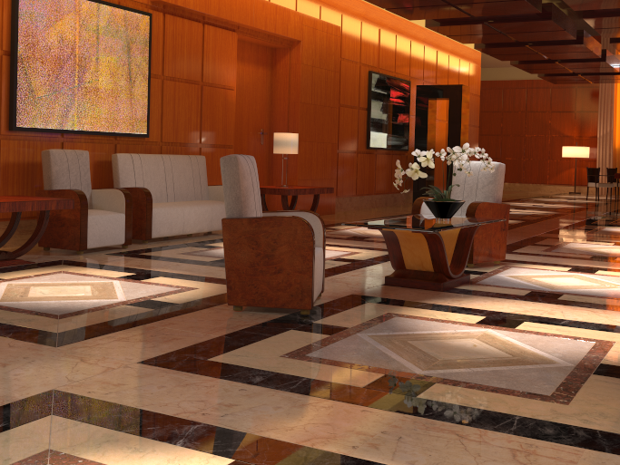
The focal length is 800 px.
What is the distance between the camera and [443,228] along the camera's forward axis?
220 inches

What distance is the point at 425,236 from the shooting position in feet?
19.4

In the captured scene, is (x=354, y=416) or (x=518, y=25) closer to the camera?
(x=354, y=416)

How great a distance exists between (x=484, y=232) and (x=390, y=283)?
1.58m

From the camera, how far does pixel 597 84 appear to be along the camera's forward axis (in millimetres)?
25698

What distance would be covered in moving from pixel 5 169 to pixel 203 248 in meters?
2.05

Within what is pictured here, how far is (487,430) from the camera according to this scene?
9.71ft

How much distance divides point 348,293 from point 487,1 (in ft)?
23.5

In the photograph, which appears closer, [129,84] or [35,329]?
[35,329]

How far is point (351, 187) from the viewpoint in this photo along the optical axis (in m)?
14.4

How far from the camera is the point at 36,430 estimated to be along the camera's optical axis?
2.81 meters

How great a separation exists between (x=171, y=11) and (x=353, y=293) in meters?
5.36

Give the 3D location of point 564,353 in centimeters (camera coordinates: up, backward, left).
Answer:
(-61, -417, -130)

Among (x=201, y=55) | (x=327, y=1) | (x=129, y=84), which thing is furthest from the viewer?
(x=327, y=1)

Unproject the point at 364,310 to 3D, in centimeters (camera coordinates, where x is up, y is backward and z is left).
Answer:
(-49, -515, -34)

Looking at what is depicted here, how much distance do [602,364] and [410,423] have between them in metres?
1.41

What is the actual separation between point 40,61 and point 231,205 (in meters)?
3.90

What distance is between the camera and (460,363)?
390 cm

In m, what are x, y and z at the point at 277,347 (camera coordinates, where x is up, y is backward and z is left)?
(-0.58, -4.10, 0.16)

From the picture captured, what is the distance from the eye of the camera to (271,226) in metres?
4.86

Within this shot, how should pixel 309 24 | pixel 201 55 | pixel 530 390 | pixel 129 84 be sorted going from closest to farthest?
1. pixel 530 390
2. pixel 129 84
3. pixel 201 55
4. pixel 309 24

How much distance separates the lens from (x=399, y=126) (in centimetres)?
1610
